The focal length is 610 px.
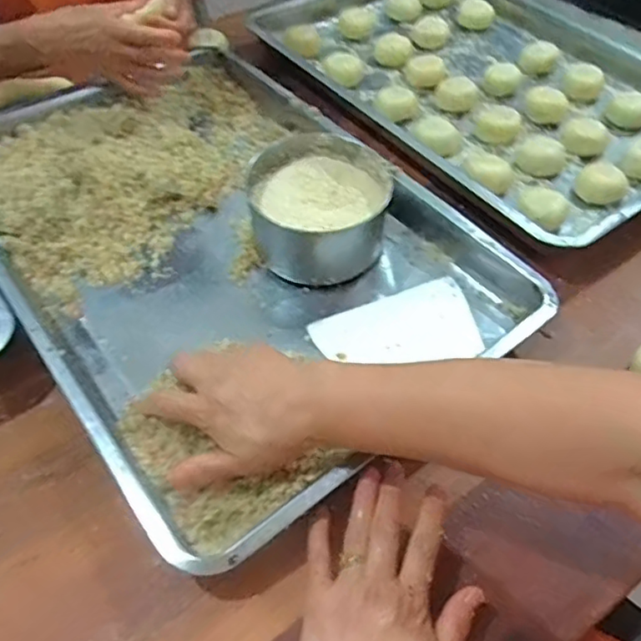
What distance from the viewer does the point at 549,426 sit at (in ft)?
1.132

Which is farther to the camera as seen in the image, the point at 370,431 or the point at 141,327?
the point at 141,327

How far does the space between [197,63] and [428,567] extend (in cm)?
69.7

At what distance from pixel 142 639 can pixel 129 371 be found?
21.9 cm

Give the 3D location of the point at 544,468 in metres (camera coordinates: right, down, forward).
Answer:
(0.128, 0.085, 0.349)

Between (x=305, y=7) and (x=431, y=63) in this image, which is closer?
(x=431, y=63)

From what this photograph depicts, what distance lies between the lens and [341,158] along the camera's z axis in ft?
2.057

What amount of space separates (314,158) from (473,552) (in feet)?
1.315

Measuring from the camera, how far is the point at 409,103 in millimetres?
763

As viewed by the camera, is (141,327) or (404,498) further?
(141,327)

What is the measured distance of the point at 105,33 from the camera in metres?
0.659

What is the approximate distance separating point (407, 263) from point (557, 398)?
11.90 inches

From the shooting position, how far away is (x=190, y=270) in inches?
24.66

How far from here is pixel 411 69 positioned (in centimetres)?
81.9

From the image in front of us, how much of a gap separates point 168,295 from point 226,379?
0.180 metres

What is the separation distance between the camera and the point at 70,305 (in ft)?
1.924

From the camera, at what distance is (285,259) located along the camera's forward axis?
1.960 feet

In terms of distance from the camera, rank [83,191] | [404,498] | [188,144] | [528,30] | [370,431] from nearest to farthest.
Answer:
[370,431] < [404,498] < [83,191] < [188,144] < [528,30]

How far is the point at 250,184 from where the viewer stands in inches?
24.00

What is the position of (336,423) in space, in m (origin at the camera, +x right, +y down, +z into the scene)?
(0.011, 0.069, 0.411)

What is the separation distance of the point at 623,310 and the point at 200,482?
16.60 inches

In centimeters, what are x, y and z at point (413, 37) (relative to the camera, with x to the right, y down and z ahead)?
(13.6, -41.5, 89.3)

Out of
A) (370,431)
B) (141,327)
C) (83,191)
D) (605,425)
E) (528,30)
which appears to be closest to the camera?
(605,425)
